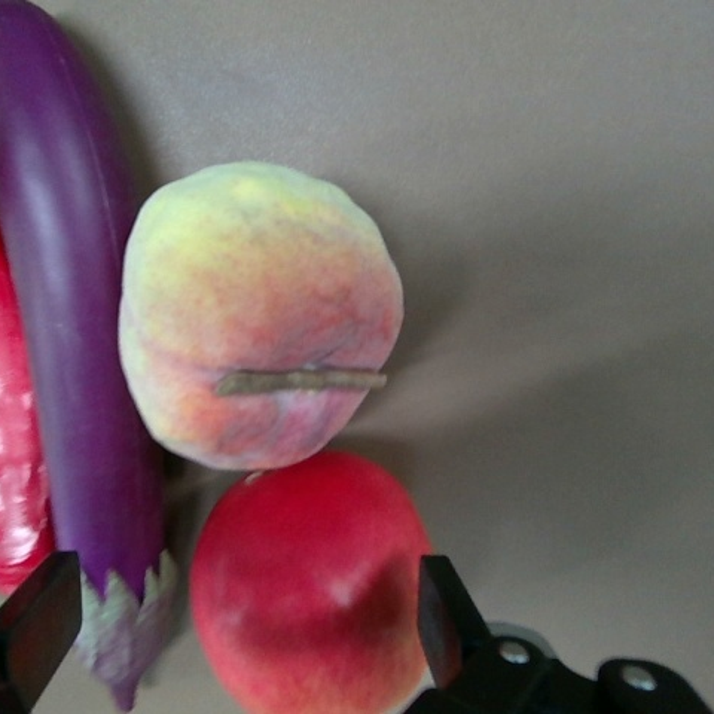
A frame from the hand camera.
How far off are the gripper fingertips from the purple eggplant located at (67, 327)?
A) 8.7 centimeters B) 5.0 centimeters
A
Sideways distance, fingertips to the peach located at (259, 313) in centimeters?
right by 0.4 centimeters
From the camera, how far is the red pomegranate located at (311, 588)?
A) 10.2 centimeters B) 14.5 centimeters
B
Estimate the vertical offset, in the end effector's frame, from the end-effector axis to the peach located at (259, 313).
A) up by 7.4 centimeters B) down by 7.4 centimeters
A
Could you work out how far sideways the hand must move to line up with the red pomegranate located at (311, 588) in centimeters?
right by 1.5 centimeters
